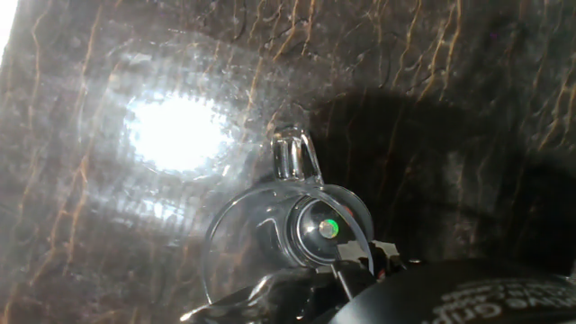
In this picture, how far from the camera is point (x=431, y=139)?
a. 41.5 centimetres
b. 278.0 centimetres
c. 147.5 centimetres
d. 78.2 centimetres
a.
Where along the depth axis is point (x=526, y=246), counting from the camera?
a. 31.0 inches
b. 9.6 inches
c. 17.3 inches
c.
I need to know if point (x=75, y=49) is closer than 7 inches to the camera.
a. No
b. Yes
a.
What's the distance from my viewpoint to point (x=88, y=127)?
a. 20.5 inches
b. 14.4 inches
b.
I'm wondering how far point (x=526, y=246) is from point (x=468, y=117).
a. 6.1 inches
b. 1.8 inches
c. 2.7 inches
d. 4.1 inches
a.
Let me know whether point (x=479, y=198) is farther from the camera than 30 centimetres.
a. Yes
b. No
a.
